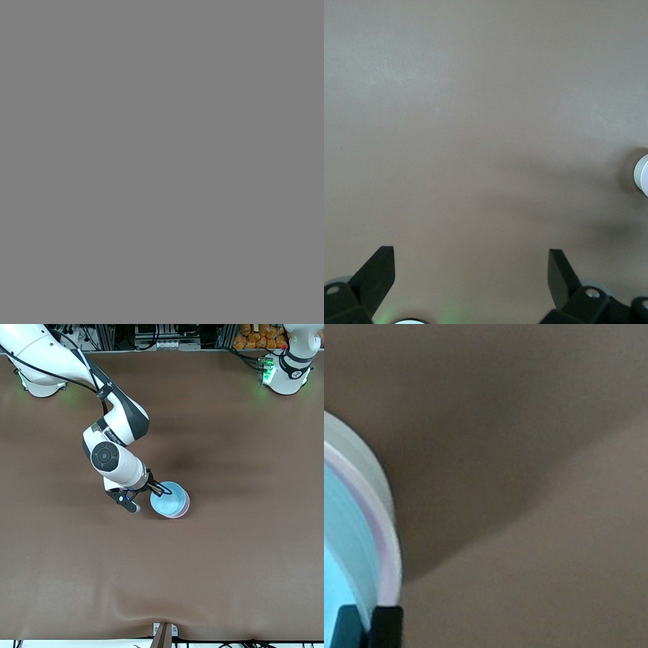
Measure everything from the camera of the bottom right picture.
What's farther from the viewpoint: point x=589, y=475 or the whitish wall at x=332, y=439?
point x=589, y=475
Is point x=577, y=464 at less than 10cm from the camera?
no
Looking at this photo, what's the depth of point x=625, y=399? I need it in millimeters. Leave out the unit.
226
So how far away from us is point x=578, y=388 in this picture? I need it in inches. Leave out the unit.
8.9
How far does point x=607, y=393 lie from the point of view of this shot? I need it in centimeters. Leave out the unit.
22.5
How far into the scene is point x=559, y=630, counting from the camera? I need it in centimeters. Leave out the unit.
27.3
